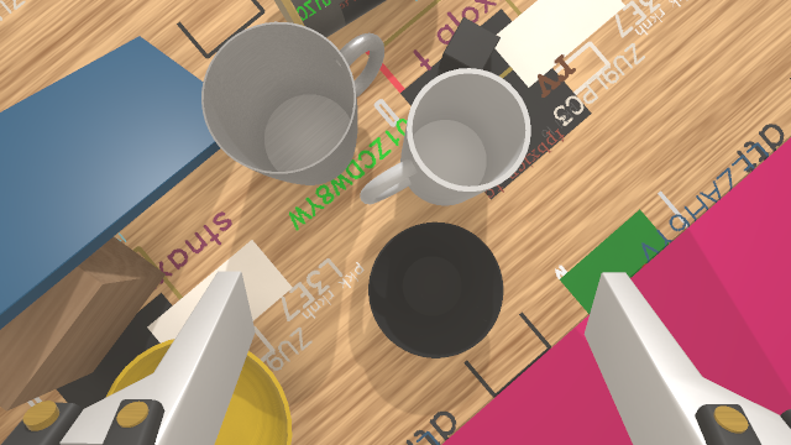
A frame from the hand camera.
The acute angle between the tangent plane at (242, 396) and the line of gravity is 90°.
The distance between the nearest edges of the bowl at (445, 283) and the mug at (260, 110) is 6.0 centimetres.
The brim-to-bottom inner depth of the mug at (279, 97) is 10.5 centimetres.
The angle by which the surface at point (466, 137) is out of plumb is 90°.
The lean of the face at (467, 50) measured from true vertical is 90°.
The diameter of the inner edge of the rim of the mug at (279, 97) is 8.1 centimetres.
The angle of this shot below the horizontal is 87°.
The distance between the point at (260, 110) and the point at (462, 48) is 15.2 centimetres.
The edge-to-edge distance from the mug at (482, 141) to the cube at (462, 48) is 2.7 centimetres.
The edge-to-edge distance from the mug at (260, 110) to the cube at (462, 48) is 4.7 centimetres.
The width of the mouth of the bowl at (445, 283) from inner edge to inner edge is 9.1 centimetres.
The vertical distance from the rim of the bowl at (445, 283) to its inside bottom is 2.8 centimetres.
